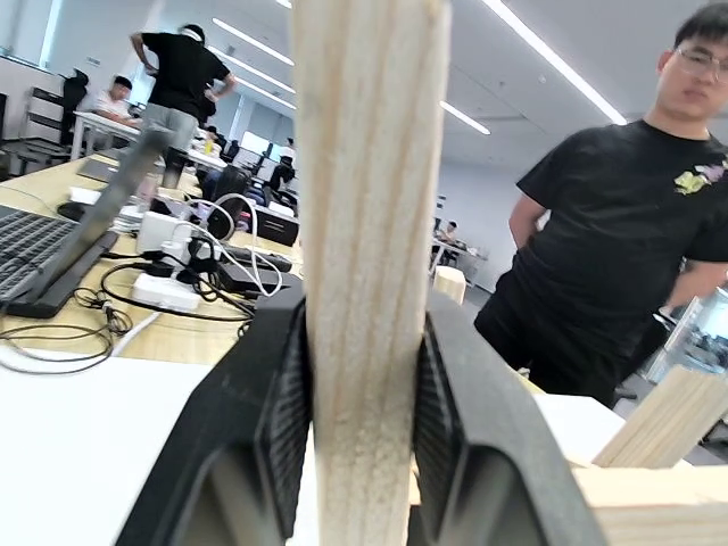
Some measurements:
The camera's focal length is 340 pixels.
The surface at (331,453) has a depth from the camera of 7.9 centimetres.
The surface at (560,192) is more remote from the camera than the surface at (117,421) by 68.1 centimetres.
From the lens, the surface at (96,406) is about 32.5 centimetres away.
